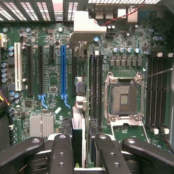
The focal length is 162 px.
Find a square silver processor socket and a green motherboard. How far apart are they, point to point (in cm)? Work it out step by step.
Square silver processor socket: pixel (123, 98), depth ≈ 30.8 cm
Green motherboard: pixel (50, 80), depth ≈ 30.1 cm
Difference across the image ≈ 14.3 cm
Depth difference = 30.8 - 30.1 = 0.7 cm
Total distance = √(difference across the image² + depth difference²) = √(14.3² + 0.7²) = 14.3 cm
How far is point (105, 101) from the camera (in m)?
0.31
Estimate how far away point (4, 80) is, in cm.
29.1
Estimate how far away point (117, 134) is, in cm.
31.4
